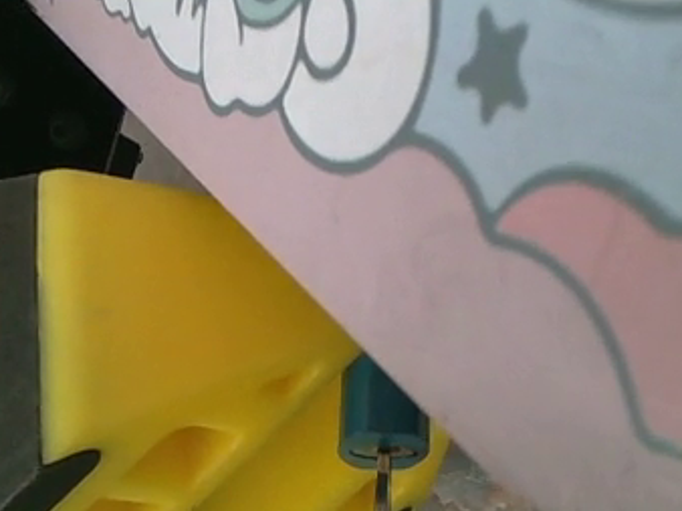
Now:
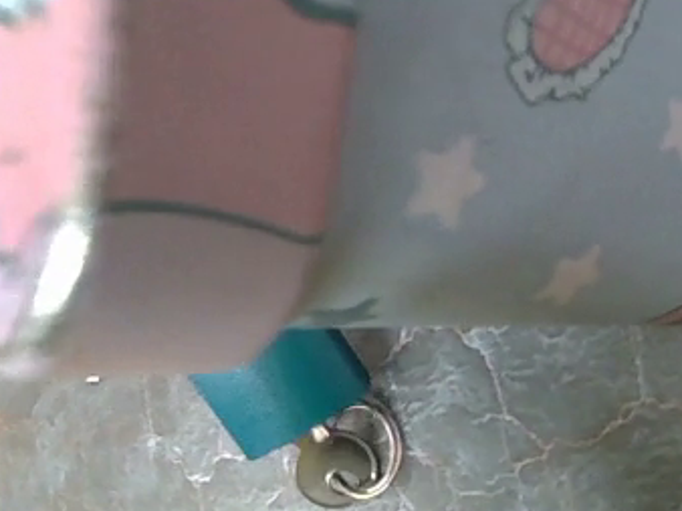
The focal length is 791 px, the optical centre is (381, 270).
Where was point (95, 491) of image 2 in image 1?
hidden
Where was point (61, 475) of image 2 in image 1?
hidden
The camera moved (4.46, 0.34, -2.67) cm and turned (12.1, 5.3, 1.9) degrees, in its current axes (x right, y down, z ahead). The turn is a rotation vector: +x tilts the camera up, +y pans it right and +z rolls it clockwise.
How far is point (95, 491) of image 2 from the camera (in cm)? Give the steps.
Same point in image 1: hidden, so can't triangulate
Estimated depth ≈ 23.4 cm
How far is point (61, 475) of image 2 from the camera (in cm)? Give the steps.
Same point in image 1: hidden, so can't triangulate
Estimated depth ≈ 25.8 cm
